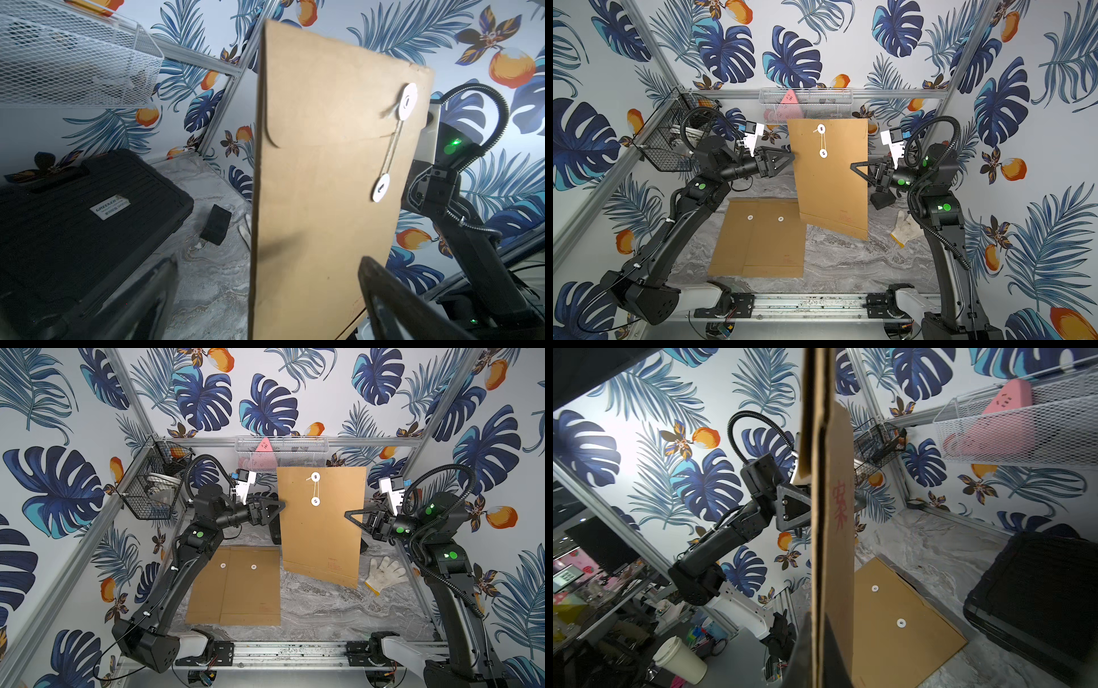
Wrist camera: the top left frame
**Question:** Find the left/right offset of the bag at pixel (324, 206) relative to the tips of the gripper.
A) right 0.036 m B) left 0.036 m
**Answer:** A

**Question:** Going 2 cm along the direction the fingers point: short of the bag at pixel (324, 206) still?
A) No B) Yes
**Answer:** B

